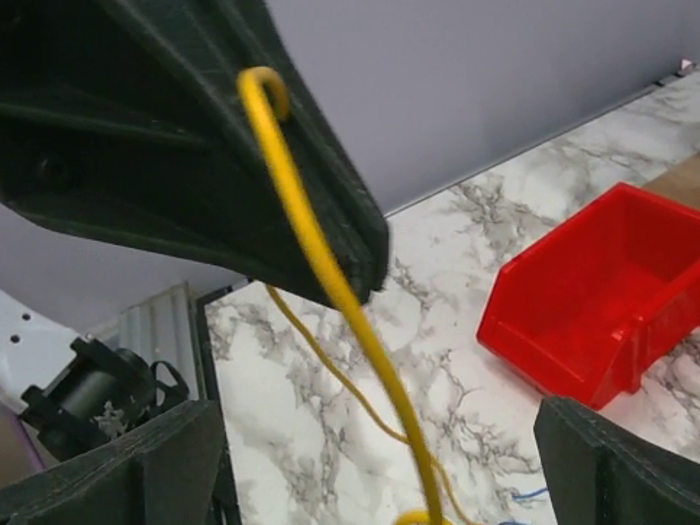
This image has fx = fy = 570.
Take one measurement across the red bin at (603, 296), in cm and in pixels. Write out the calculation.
Real size ~ 15.1 cm
Edge pixels: (510, 261), (692, 328)
Apparent size = sqrt((692 - 510)**2 + (328 - 261)**2) = 194 px
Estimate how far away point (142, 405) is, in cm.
44.7
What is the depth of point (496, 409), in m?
0.461
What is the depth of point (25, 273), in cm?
65.3
